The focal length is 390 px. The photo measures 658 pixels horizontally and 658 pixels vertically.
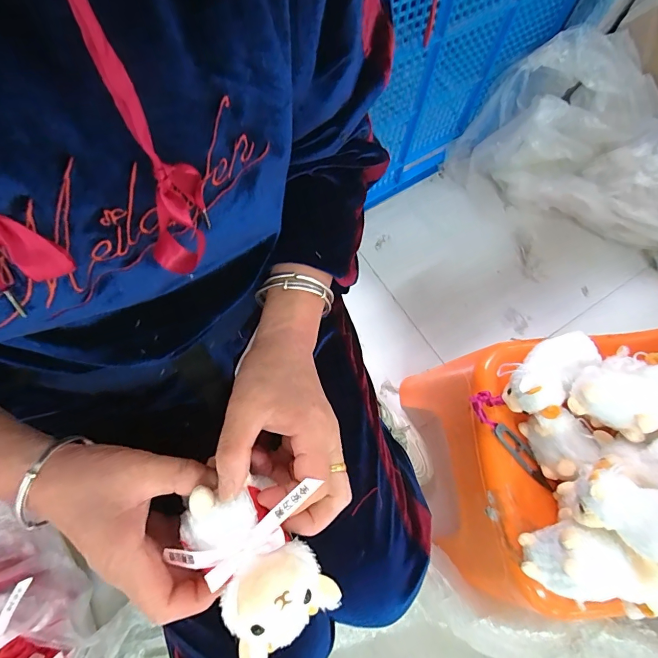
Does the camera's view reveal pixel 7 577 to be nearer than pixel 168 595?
No

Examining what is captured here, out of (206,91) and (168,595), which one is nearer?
(206,91)

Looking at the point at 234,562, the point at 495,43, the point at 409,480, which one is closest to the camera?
the point at 234,562

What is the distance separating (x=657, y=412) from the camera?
0.396 metres

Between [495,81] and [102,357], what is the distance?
36.15 inches

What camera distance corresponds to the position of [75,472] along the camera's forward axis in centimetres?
25.2

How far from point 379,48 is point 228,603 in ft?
1.335

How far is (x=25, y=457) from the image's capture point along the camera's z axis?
261 millimetres

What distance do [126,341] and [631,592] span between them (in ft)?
1.695

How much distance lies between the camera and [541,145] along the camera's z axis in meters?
0.832

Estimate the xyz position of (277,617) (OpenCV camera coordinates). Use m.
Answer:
(-0.028, 0.159, 0.218)

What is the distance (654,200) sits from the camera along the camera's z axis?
0.822 metres

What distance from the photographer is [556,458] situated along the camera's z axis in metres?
0.454

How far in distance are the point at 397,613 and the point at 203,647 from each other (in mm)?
155

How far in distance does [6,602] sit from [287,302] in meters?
0.429

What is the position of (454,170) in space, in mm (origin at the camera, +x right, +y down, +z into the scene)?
(309, -391, 973)

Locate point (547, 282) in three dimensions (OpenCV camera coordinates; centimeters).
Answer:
(51.3, -10.8, 92.6)

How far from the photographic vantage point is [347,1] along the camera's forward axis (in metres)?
0.237

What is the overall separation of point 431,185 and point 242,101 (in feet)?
2.852

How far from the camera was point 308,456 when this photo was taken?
0.255 m

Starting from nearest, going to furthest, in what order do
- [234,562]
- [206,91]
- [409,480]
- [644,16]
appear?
[206,91]
[234,562]
[409,480]
[644,16]

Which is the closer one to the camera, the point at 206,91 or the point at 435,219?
the point at 206,91

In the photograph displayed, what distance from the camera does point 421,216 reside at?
98.4 cm
